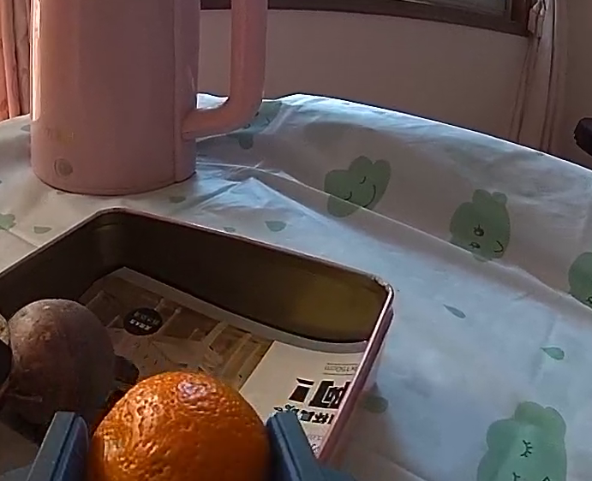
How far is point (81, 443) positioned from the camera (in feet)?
0.315

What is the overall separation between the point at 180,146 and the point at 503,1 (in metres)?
2.078

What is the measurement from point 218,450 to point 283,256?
142mm

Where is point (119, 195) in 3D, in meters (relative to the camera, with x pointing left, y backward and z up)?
(0.130, -0.375, 0.035)

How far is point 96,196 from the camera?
0.370 meters

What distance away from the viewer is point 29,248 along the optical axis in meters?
0.288

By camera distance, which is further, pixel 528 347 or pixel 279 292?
pixel 528 347

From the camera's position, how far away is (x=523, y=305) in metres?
0.297

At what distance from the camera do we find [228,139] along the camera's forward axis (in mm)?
442

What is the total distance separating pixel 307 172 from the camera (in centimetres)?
39.9

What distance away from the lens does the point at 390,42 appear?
1545 millimetres

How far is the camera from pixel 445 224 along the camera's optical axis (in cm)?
35.9

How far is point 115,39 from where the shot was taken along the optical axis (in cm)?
33.1

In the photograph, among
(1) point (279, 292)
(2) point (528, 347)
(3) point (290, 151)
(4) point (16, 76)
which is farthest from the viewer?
(4) point (16, 76)

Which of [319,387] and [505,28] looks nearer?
[319,387]

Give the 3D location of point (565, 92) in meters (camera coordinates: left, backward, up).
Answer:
(-1.272, -2.139, 0.689)

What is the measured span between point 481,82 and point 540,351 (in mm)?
1892

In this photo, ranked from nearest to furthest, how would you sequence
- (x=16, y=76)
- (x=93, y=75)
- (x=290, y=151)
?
(x=93, y=75)
(x=290, y=151)
(x=16, y=76)

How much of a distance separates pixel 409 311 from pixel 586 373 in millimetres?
107

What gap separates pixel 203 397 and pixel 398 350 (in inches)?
6.38

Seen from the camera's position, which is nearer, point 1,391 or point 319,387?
point 1,391

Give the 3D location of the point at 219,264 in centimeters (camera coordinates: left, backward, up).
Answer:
(3.6, -24.7, -1.2)

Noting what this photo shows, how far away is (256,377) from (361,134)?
0.782 ft
